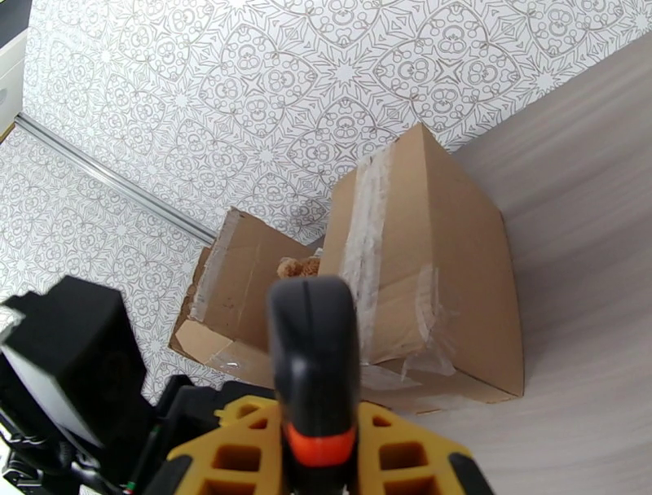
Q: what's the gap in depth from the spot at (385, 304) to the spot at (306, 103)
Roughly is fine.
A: 31 centimeters
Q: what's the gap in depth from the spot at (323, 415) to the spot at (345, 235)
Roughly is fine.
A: 27 centimeters
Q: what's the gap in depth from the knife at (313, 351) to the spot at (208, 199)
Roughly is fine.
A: 75 centimeters
